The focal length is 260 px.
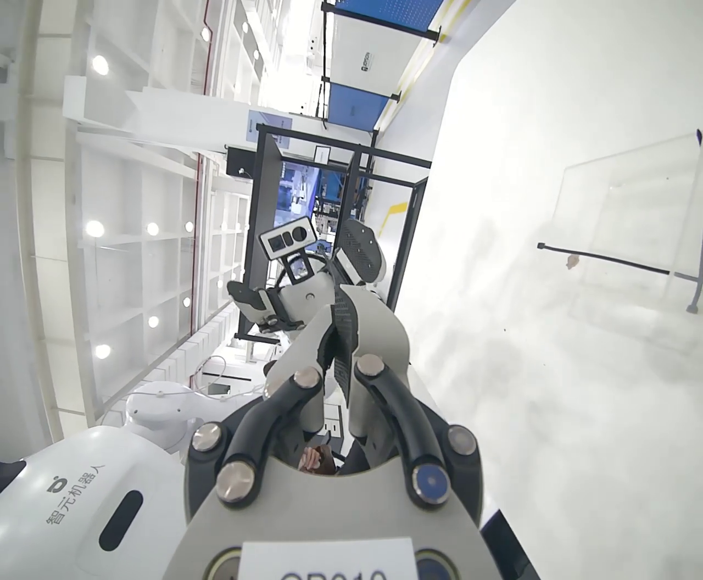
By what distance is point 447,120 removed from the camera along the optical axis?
52.9 centimetres

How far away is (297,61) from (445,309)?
515.3 cm

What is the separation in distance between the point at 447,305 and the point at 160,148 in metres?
3.627

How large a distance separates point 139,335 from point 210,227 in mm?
1703

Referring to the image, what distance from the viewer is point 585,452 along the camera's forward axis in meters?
0.183

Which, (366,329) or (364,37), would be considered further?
(364,37)

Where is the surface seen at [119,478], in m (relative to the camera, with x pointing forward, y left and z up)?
(0.302, 0.269, -0.245)

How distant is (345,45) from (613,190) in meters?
2.542

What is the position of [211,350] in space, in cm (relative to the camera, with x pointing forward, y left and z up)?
(409.0, 201.6, -113.1)

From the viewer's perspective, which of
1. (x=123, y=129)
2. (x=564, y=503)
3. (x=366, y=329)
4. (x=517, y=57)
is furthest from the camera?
(x=123, y=129)

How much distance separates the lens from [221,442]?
0.217ft

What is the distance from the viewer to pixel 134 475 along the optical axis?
0.317 metres

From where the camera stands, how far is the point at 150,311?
3181 mm

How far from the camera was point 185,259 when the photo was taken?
3.821 metres

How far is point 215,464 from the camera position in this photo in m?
0.062

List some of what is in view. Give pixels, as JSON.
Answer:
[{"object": "clear tray", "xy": [631, 187]}, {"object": "zip tie", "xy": [604, 258]}]

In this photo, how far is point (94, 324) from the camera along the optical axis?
7.894 feet

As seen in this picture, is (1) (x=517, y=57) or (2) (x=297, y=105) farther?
(2) (x=297, y=105)
